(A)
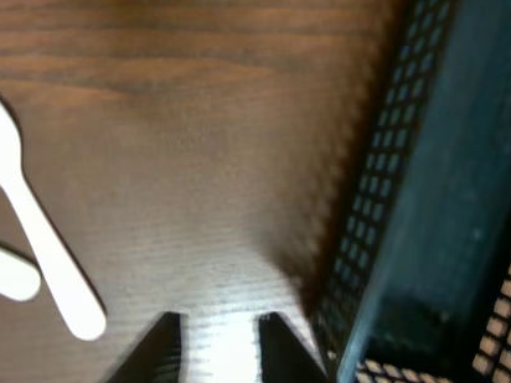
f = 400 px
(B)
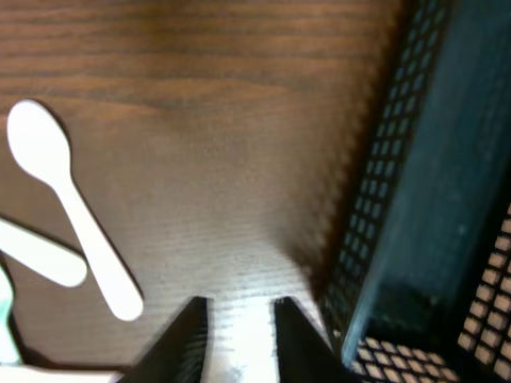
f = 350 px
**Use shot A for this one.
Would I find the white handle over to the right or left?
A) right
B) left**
B

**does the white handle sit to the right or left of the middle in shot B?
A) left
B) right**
A

